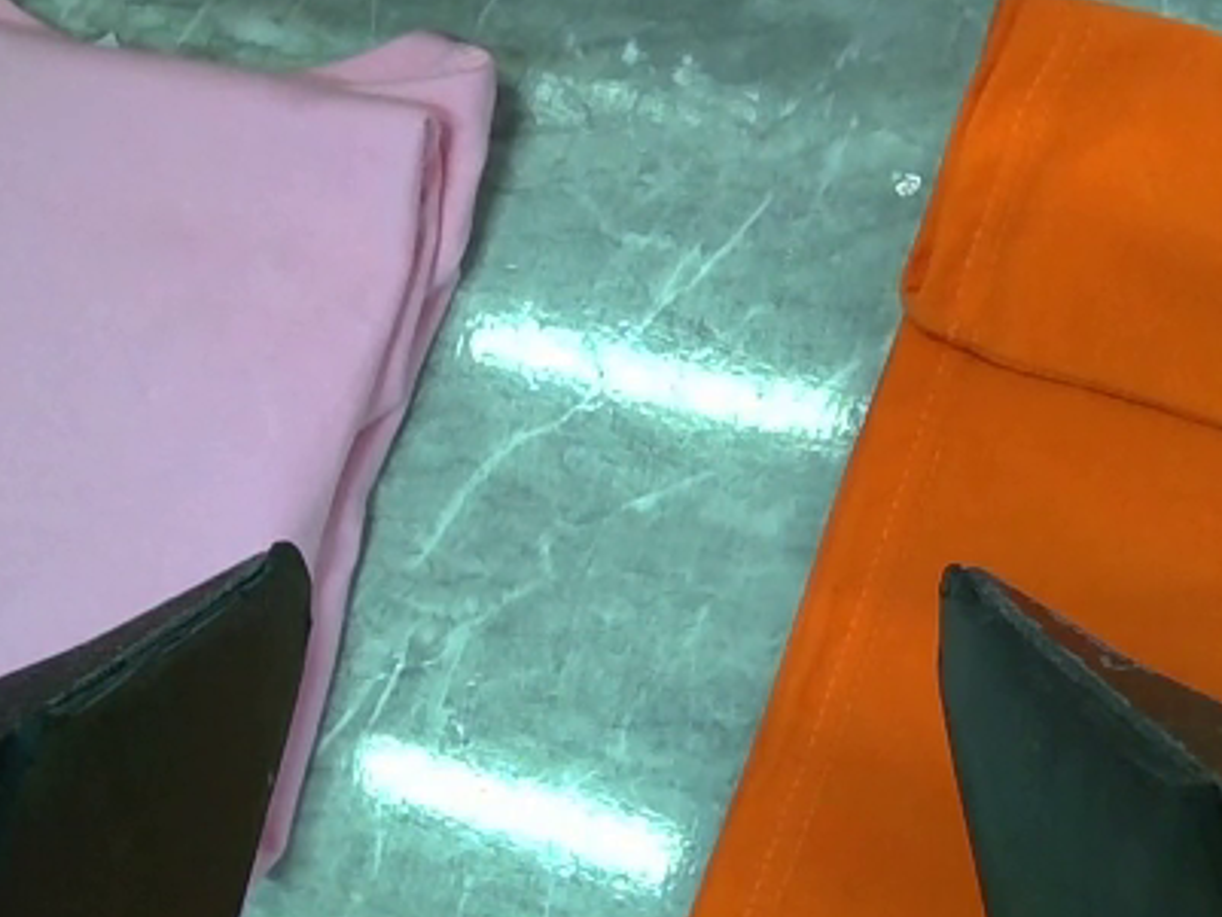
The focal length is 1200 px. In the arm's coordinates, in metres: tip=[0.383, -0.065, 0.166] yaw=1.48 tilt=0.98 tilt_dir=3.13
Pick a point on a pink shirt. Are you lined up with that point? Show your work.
Pink shirt: pixel (65, 318)
Going straight down, the gripper lands at: (715, 576)
Gap right in the image ~ -0.167 m
Gap up in the image ~ 0.064 m
Image right, in the arm's axes = (cos(yaw), sin(yaw)) = (cos(1.48), sin(1.48)) = (0.091, 0.996)
Image up, in the arm's axes = (-sin(yaw), cos(yaw)) = (-0.996, 0.091)
Move = gap right * image right + gap up * image up = -0.167 * (0.091, 0.996) + 0.064 * (-0.996, 0.091) = (-0.079, -0.161) m
New position = tip + move = (0.383, -0.065) + (-0.079, -0.161) = (0.304, -0.226) m
Length of the move = sqrt((-0.079)**2 + (-0.161)**2) = 0.179 m
Lined up (within 0.02 m)? 0.179 >= 0.02, so no
